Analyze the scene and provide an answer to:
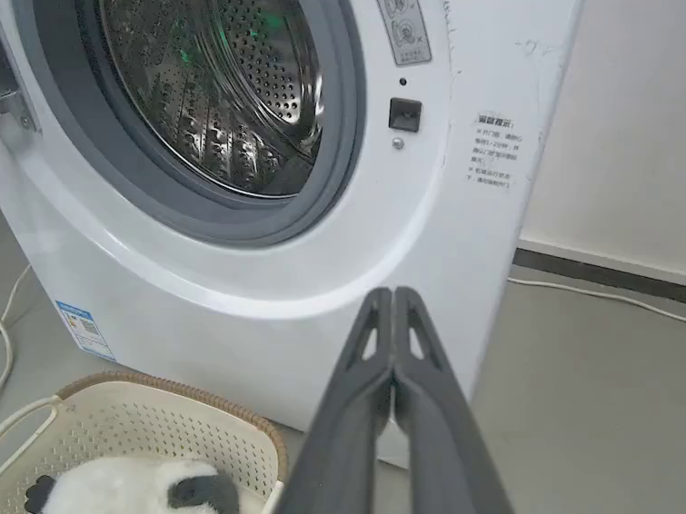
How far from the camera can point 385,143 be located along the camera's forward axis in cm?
34.3

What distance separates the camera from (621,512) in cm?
53.9

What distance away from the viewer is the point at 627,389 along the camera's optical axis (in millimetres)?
688

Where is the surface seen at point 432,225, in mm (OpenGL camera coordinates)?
(69, 25, -342)

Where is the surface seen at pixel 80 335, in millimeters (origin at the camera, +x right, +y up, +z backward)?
(-409, -123, -720)

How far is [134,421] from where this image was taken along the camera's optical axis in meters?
0.592

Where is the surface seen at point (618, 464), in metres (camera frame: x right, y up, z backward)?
(0.395, -0.299, -0.590)

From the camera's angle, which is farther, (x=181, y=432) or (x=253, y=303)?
(x=181, y=432)

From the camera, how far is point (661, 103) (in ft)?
2.223

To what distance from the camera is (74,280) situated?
62.2cm

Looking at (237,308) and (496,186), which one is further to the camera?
(237,308)

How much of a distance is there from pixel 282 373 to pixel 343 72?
14.31 inches

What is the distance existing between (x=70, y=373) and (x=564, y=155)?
0.935 m

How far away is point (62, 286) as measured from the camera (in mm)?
648

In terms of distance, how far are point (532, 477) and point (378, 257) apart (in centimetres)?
42.6

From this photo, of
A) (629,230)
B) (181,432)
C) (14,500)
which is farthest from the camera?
(629,230)

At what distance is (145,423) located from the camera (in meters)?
0.592

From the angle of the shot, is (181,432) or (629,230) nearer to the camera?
(181,432)

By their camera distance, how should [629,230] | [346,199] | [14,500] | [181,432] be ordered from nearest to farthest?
[346,199], [14,500], [181,432], [629,230]

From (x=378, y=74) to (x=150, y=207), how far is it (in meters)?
0.307

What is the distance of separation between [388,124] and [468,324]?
182 millimetres

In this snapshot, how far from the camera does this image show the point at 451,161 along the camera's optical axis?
0.308 m

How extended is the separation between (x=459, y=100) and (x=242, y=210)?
1.009 ft
